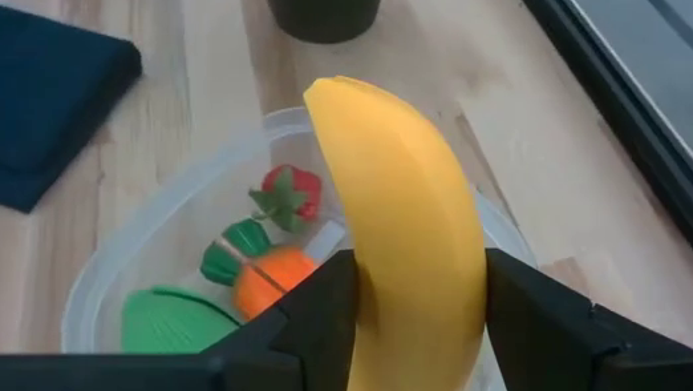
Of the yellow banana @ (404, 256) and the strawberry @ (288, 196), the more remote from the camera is the strawberry.
